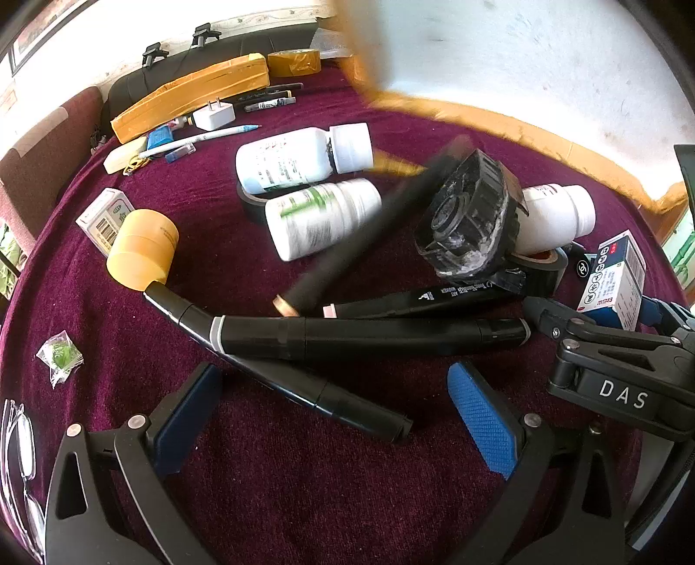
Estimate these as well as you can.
(1) How far off is pixel (450,393) from the charger seen at (214,117) in millimeters? Number only.
Solution: 336
(2) How far away from the viewer does pixel (190,494) sit in millimeters? Number only.
Solution: 76
(3) More than 100 mm between the camera and the yellow package seen at (190,98)? Return a boolean.
Solution: true
